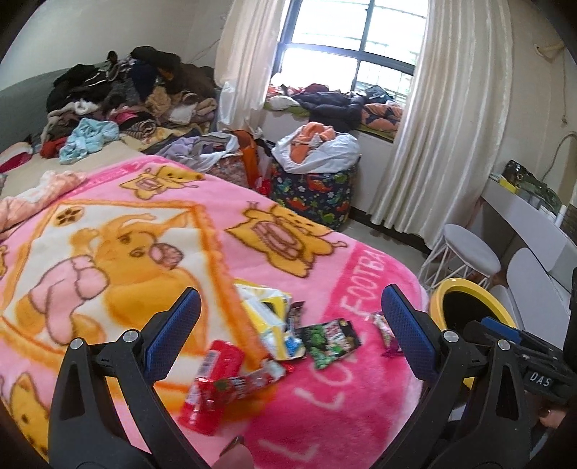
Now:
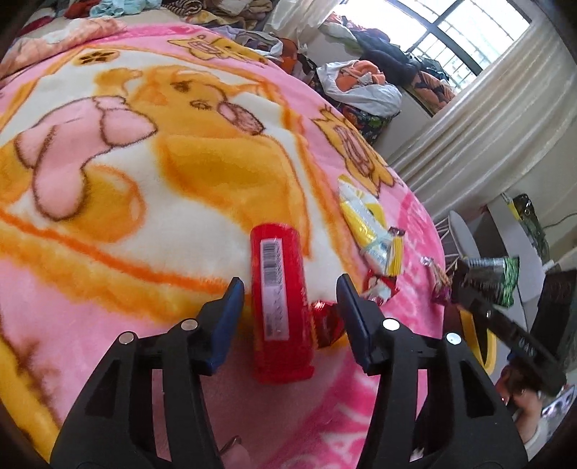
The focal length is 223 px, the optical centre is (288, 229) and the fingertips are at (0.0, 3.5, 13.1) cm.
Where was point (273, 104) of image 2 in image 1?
[192, 231]
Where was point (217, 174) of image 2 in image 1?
[141, 311]
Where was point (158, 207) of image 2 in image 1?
[112, 335]
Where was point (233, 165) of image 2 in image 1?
[151, 302]
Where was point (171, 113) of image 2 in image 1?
[118, 266]
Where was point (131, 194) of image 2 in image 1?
[97, 330]
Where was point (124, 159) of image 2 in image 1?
[91, 308]
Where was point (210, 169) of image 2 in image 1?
[136, 309]
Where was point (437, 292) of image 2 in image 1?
[387, 346]
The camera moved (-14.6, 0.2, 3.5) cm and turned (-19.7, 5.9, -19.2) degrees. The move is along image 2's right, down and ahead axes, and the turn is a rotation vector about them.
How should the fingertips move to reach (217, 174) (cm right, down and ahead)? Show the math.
Match in image 1: (141, 311)
Lens distortion: too large to triangulate
Estimated depth ≈ 15.8 cm
Right of the camera ≈ -5.3 cm
Down from the camera ≈ -4.2 cm
Offset = (right, down, depth) - fingertips = (-5.3, -4.2, 15.8) - (0.0, 3.5, 13.1) = (-5.3, -7.7, 2.7) cm
Between the fingers? no
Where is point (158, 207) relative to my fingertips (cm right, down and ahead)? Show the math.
Match in image 1: (112, 335)
Lens distortion: too large to triangulate
Estimated depth ≈ 12.7 cm
Right of the camera ≈ -8.4 cm
Down from the camera ≈ -1.4 cm
Offset = (right, down, depth) - fingertips = (-8.4, -1.4, 12.7) - (0.0, 3.5, 13.1) = (-8.4, -4.9, -0.4) cm
Between the fingers? no
